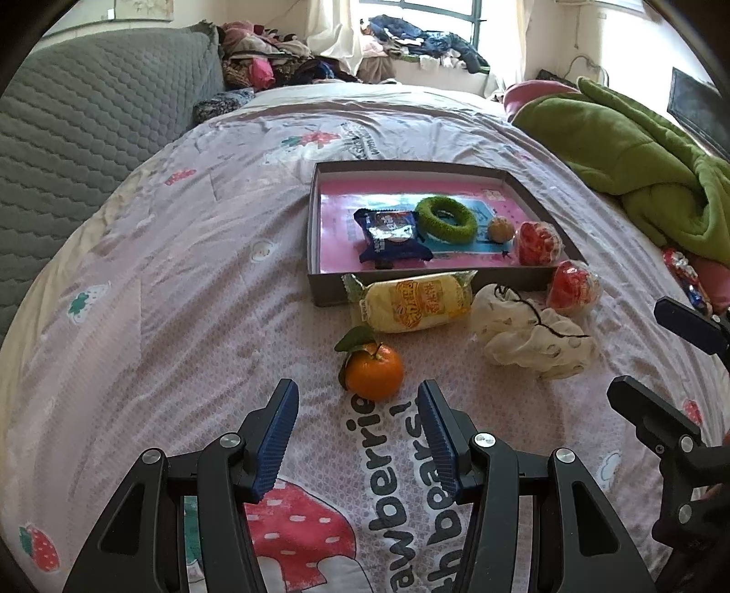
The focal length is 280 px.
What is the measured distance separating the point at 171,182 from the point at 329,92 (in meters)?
0.94

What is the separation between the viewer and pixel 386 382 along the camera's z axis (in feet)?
0.57

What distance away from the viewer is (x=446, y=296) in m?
0.20

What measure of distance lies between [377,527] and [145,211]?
49.5 centimetres

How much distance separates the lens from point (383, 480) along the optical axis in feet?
0.48

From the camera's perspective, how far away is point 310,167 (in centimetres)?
39.3

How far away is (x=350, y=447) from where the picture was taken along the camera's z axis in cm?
16.3

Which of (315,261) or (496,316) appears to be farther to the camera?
(315,261)

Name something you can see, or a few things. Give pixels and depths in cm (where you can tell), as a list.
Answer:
- small round ball (500, 228): 27.6 cm
- shallow grey box (315, 237)
- leaf (356, 339): 19.1 cm
- cream scrunchie (534, 338): 14.5 cm
- red wrapped egg (537, 243): 22.5 cm
- blue snack pack (390, 233): 25.3 cm

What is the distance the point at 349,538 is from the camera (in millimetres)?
122

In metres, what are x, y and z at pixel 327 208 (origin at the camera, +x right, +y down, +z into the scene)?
(-0.040, -0.126, 0.322)

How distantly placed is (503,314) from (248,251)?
0.778ft

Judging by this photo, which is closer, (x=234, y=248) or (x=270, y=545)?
(x=270, y=545)

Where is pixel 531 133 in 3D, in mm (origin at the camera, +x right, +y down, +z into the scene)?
(488, -512, 573)

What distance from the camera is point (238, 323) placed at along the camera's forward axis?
214 mm

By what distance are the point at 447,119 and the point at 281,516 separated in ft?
2.77

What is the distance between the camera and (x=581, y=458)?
13.5cm

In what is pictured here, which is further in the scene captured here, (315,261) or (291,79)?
(291,79)
